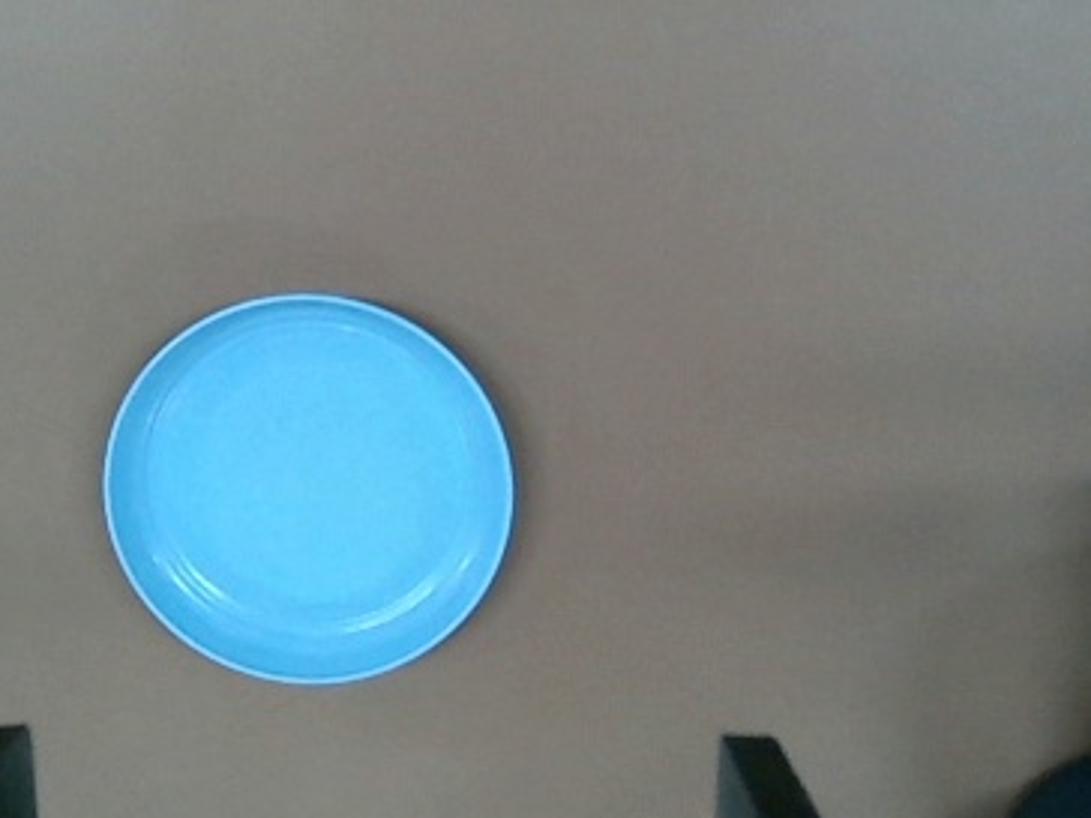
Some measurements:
true width of the blue plate	7.8 in.
the blue plate observed depth	22.7 in.
